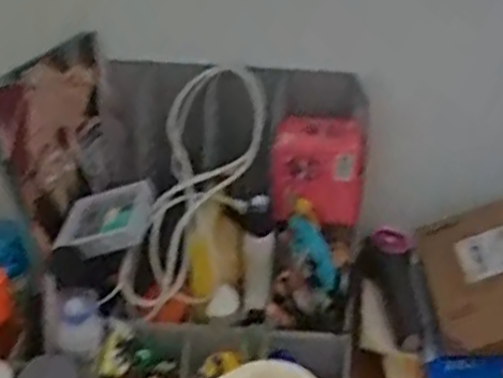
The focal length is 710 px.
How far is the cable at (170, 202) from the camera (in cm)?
74.8
